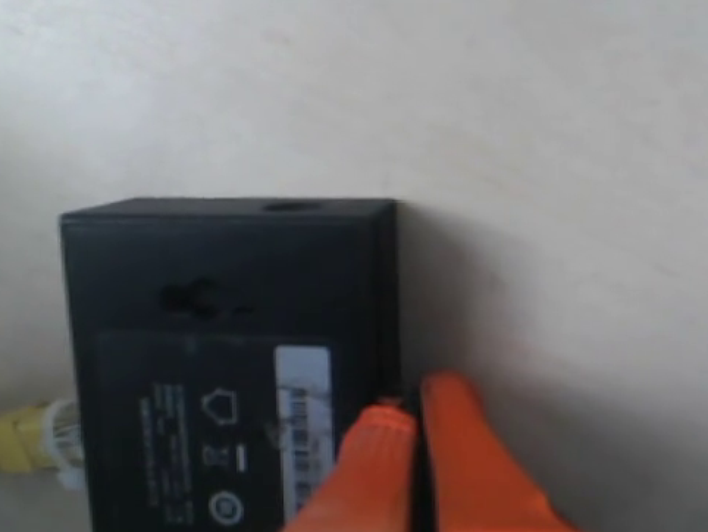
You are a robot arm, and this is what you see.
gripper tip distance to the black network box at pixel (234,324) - 3.8 centimeters.
